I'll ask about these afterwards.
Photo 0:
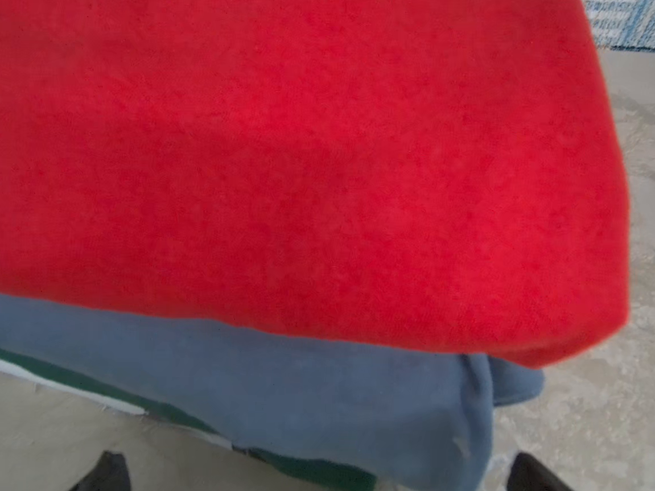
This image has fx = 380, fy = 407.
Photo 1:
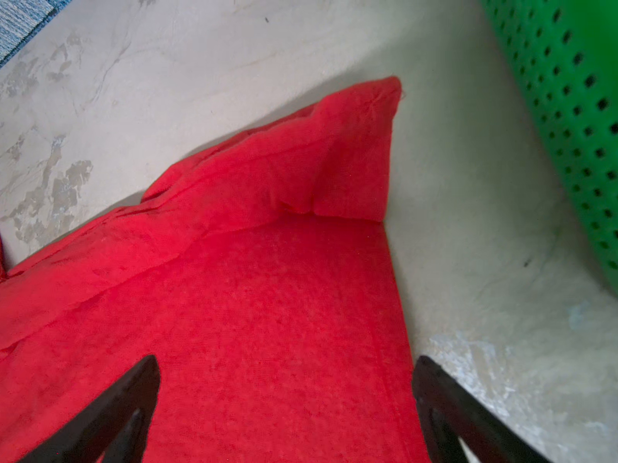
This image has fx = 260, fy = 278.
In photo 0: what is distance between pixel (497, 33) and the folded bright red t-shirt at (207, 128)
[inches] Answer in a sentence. Pixel (497, 33) and the folded bright red t-shirt at (207, 128) sit about 3.1 inches from each other.
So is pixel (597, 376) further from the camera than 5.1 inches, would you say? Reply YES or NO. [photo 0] YES
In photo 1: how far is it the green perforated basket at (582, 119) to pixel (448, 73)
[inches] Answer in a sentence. The distance separating the green perforated basket at (582, 119) and pixel (448, 73) is roughly 2.9 inches.
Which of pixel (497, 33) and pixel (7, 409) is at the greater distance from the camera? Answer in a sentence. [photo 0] Between pixel (497, 33) and pixel (7, 409), the more distant from the lens is pixel (7, 409).
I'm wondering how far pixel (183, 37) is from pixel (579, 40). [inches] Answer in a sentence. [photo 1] Going straight from pixel (579, 40) to pixel (183, 37) covers 9.4 inches.
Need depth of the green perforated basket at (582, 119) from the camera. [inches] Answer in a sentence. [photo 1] The picture puts the green perforated basket at (582, 119) at a depth of 3.6 inches.
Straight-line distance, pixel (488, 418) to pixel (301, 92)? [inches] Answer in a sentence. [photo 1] distance from pixel (488, 418) to pixel (301, 92) is roughly 6.8 inches
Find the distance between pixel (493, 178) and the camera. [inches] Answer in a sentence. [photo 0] The camera's distance to pixel (493, 178) comes out to 3.4 inches.
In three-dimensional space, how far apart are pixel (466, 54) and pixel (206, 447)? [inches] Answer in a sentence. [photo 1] Pixel (466, 54) and pixel (206, 447) are 10.6 inches apart.
